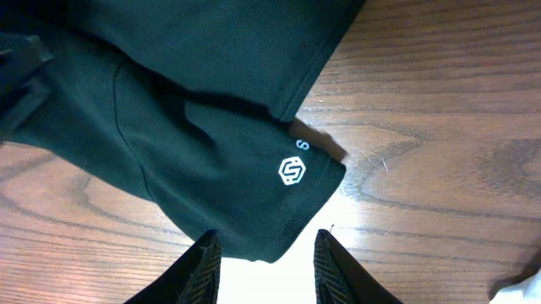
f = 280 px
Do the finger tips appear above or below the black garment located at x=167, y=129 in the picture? below
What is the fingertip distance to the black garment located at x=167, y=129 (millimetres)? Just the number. 126
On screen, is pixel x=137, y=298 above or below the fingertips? below
